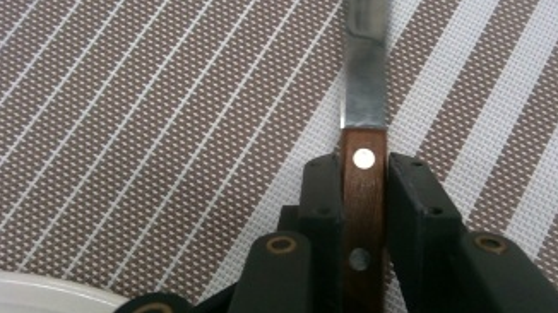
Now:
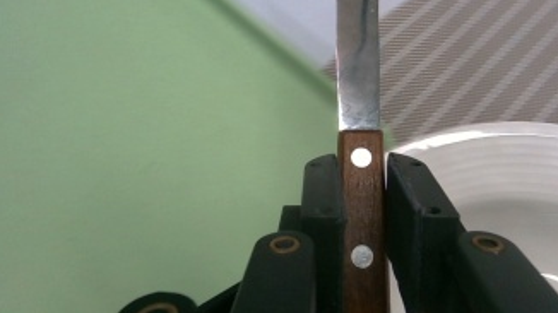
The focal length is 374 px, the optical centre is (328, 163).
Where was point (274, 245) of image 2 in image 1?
on the gripper
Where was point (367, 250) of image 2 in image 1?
moved
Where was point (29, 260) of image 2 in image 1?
out of view
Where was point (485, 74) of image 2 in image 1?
[1, 109]
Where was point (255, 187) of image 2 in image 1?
out of view
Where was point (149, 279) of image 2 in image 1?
out of view
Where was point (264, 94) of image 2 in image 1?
out of view
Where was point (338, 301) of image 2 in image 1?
on the gripper
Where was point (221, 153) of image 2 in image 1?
out of view
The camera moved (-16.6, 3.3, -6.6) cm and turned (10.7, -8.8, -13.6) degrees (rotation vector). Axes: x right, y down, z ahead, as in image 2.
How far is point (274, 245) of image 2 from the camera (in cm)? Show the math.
In image 1: it moves with the camera, so can't triangulate
Depth by eye ~ 6.8 cm
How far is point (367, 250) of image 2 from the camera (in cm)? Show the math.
In image 1: it moved, so can't triangulate
Depth by eye ~ 8.9 cm
